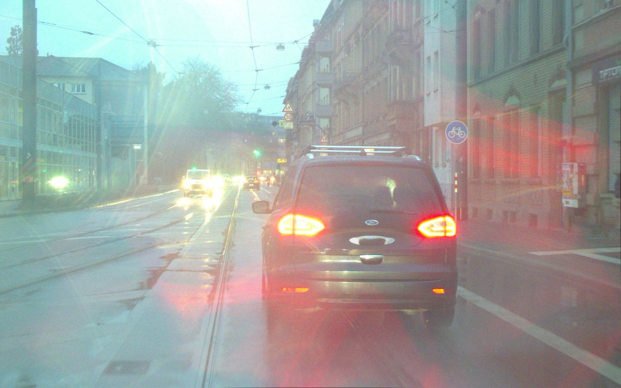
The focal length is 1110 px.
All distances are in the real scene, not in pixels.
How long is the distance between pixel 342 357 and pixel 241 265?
1.17 meters

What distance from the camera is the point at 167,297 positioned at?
9483 mm

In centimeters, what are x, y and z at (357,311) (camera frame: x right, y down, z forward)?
(42, 104, 957)

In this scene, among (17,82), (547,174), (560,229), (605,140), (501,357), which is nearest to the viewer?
(501,357)

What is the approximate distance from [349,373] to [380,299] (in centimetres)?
69

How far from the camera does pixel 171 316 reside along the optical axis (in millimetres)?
9635

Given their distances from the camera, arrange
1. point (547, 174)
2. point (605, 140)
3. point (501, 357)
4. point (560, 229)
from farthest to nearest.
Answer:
point (547, 174), point (560, 229), point (605, 140), point (501, 357)

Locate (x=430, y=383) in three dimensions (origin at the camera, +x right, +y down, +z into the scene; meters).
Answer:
(1.05, 1.64, 9.48)

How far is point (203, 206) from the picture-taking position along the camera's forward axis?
963 cm

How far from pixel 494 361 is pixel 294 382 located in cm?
173

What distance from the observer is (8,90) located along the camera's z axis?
180ft

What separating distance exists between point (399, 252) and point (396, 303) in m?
0.45

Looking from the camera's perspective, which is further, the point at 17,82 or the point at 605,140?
the point at 17,82

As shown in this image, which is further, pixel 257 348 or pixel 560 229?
pixel 560 229

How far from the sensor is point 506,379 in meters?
9.46

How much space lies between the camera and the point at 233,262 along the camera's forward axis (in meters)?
9.64

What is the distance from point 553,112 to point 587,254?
31.4 ft

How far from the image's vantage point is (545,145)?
30108 millimetres

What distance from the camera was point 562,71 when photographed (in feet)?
92.2

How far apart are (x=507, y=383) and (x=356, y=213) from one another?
193cm

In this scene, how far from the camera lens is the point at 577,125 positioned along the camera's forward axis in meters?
26.3

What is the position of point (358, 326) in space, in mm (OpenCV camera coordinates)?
(435, 1169, 9591)

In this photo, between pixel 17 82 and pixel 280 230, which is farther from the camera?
pixel 17 82
